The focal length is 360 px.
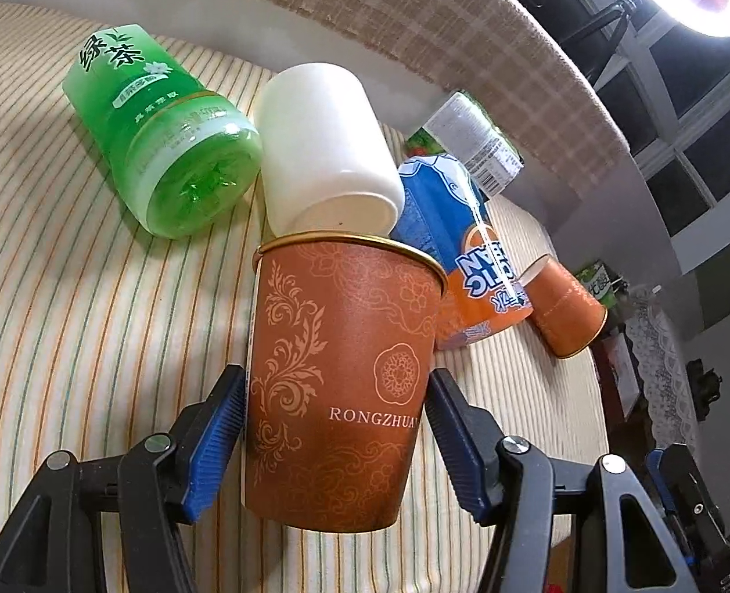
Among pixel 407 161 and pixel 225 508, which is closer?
pixel 225 508

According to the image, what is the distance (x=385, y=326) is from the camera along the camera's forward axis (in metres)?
0.096

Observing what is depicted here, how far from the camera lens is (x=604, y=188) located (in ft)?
1.637

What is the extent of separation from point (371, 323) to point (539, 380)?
0.885 ft

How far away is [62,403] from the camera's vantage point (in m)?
0.094

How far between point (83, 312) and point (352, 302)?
0.371 ft

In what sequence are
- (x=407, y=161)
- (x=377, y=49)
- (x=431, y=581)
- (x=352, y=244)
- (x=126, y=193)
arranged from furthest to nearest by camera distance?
(x=377, y=49), (x=407, y=161), (x=431, y=581), (x=126, y=193), (x=352, y=244)

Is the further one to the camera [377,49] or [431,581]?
[377,49]

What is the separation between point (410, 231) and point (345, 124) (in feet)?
0.300

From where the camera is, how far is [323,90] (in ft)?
0.539

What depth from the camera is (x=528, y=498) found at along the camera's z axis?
6.0cm

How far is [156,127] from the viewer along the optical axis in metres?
0.105

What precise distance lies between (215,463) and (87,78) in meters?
0.180

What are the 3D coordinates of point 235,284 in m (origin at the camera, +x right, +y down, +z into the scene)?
(-0.062, -0.005, 0.165)

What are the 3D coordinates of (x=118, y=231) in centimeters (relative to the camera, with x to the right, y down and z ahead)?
(-11.5, -3.0, 13.6)

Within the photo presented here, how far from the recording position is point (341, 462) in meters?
0.089

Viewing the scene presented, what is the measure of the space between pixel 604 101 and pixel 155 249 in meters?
1.743

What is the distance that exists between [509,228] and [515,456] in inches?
14.86

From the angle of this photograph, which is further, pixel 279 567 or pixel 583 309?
pixel 583 309

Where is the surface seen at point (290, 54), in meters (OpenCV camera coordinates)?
(-0.067, -0.232, 0.280)

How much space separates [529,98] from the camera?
34.1 cm

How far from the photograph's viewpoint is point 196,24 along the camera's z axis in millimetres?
224

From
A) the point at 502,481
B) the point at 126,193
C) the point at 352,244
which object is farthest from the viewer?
the point at 126,193
